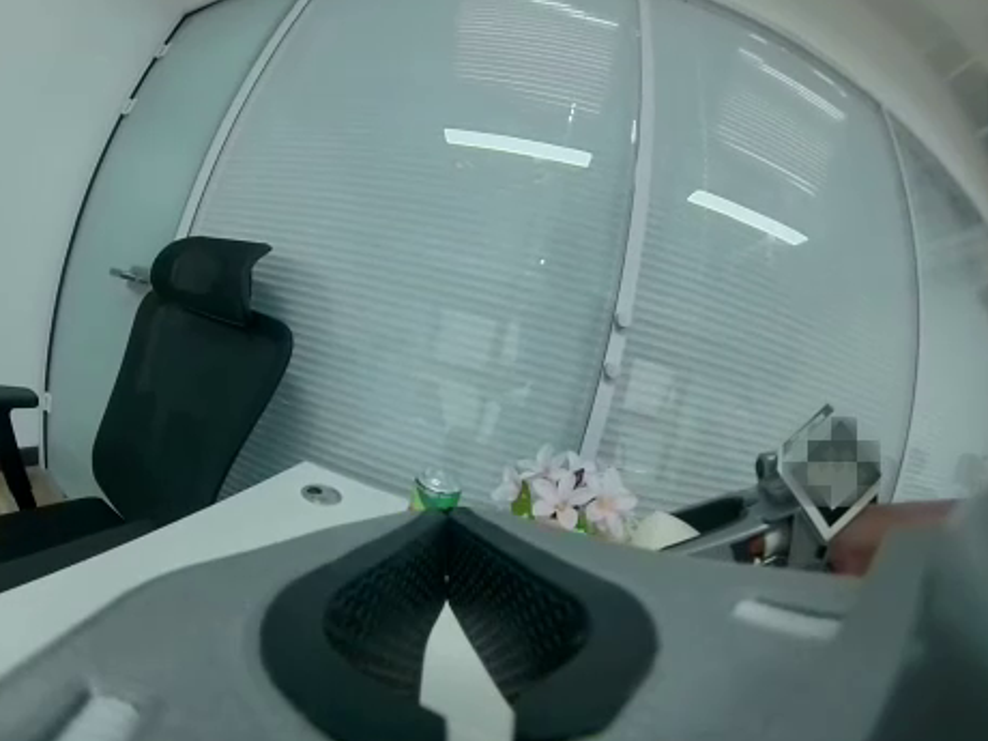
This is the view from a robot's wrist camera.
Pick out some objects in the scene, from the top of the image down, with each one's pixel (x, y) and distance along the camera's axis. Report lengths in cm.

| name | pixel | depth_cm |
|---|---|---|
| green can | [432, 488] | 40.1 |
| pink flower bouquet | [565, 490] | 33.2 |

